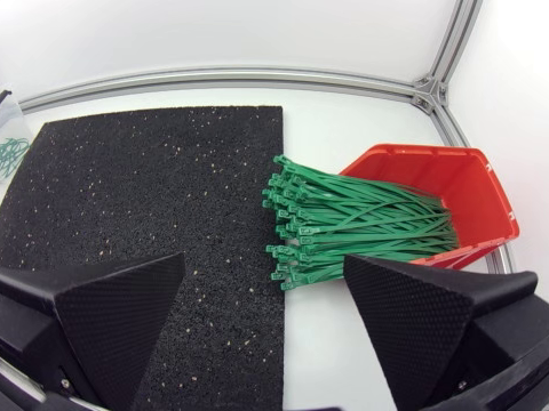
please estimate depth for the point at (434, 219)
~0.323 meters.
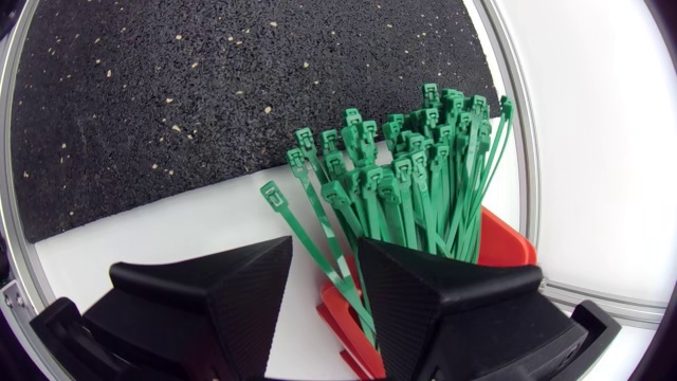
please estimate depth for the red box @ (502, 243)
~0.146 meters.
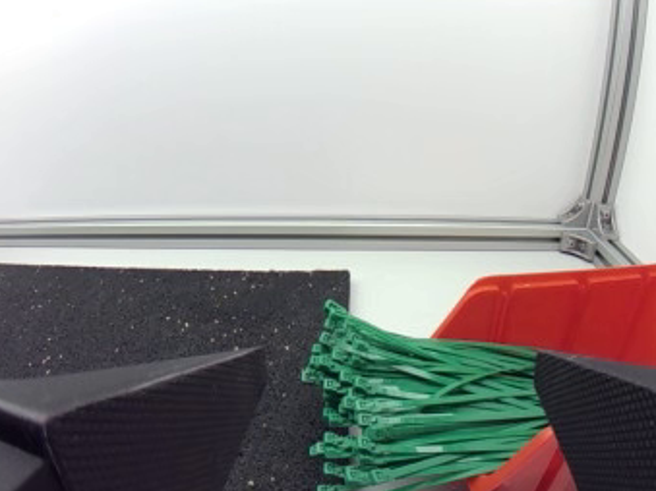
please estimate depth for the red box @ (627, 331)
~0.327 meters.
